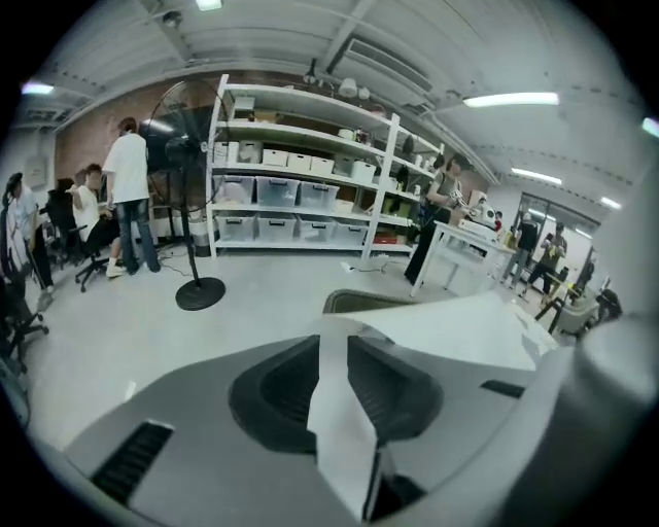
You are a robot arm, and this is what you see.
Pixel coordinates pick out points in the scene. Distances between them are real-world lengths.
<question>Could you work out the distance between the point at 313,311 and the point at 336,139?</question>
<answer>About 1.78 metres.</answer>
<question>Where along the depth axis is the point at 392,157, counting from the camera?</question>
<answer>Maybe 1.72 metres.</answer>
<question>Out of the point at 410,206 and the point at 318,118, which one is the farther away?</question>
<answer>I'd go with the point at 410,206.</answer>
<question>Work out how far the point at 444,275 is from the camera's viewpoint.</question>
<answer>Looks like 2.19 metres.</answer>
